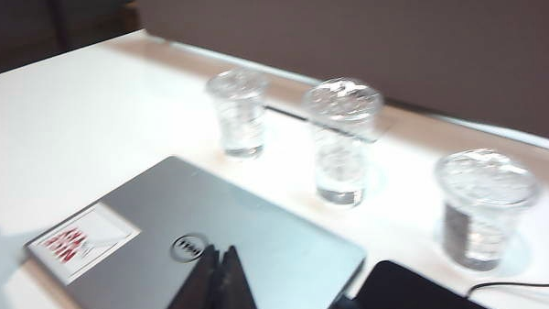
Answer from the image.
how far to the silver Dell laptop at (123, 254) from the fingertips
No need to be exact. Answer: 16 in
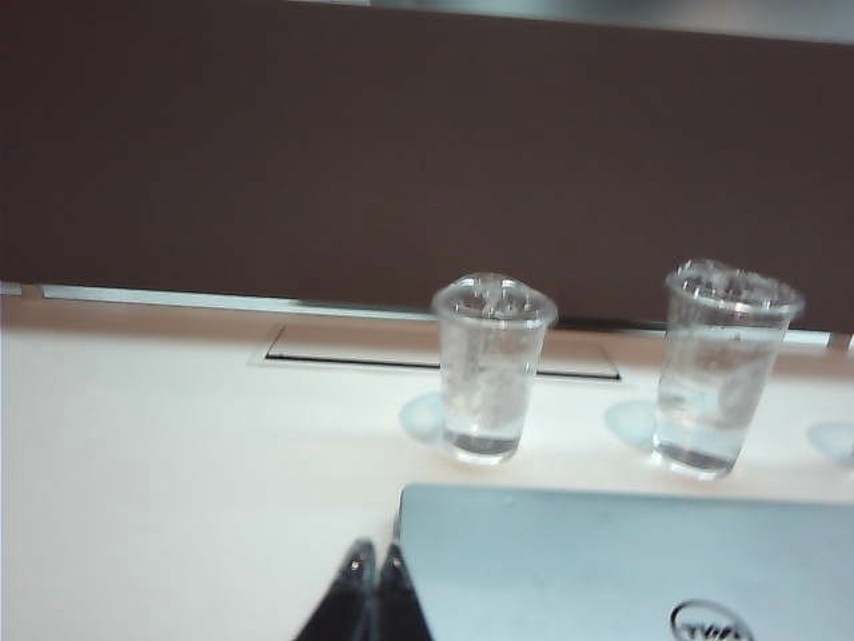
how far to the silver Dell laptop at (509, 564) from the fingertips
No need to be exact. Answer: 11 in
